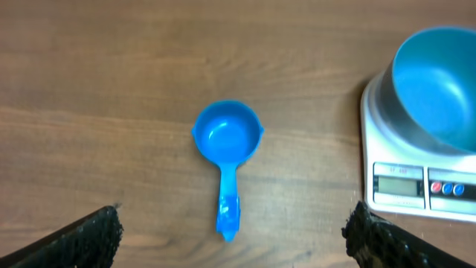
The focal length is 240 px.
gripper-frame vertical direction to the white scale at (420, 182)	down
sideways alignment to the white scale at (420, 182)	24 cm right
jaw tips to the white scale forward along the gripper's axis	19 cm
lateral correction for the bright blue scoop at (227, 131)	left
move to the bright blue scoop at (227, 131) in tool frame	2 cm left, 8 cm down, 25 cm forward
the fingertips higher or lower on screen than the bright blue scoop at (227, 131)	lower
